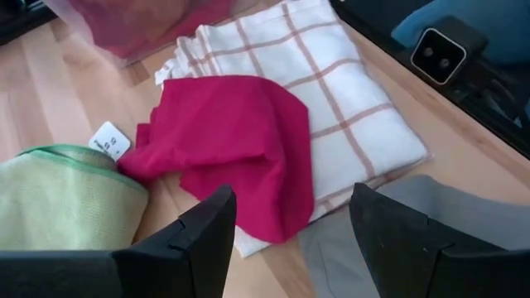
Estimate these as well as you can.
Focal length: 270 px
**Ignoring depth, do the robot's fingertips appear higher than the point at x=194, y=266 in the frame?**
Yes.

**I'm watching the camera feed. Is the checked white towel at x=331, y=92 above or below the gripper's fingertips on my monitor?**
In the picture, the checked white towel at x=331, y=92 is above the gripper's fingertips.

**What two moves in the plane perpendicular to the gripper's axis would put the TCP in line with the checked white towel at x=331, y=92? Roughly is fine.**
It's 0.05 metres to the right and 0.02 metres up.

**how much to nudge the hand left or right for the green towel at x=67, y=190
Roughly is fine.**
It's 0.18 metres to the left.

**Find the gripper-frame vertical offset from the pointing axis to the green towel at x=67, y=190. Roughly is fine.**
The up/down move of the end effector in its own frame that lines it up with the green towel at x=67, y=190 is 0.05 metres down.

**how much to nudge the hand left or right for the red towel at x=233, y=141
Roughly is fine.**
It's 0.04 metres to the left.

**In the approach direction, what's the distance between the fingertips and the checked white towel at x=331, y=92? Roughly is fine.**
0.18 metres forward.

